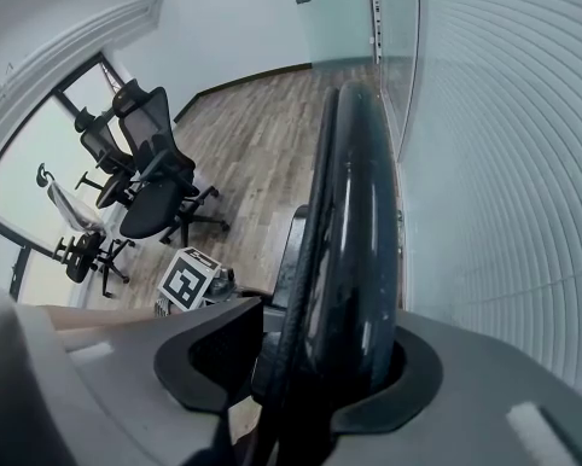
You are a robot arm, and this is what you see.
The spot at [453, 222] or the chair group at [153, 182], farther from camera? -> the chair group at [153, 182]
How far off is the spot at [129, 184] from whoever took this picture? Give it in cm. Roughly is fine. -> 133 cm
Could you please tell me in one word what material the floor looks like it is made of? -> Wood
Compared to the spot at [181, 308], how much farther from the lens is the spot at [463, 289]? Give it in cm. Roughly is fine. -> 13 cm
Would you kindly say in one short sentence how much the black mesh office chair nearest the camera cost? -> I'm sorry, but I can't tell the chair's price from the photo.
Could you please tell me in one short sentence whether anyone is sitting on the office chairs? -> No, nobody is sitting on the office chairs.
